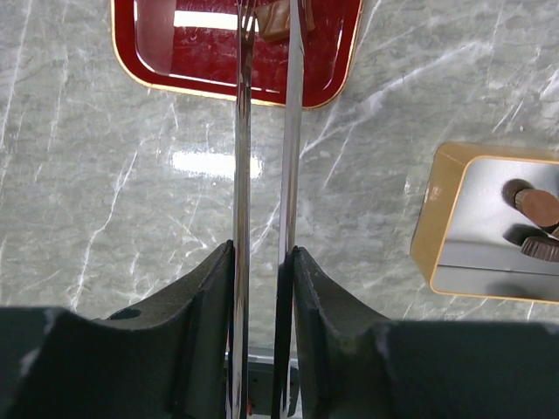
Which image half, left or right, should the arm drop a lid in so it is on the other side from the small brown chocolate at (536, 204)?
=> left
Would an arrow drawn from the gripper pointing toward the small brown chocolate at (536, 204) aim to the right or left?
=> right
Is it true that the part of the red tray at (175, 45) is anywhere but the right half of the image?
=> yes
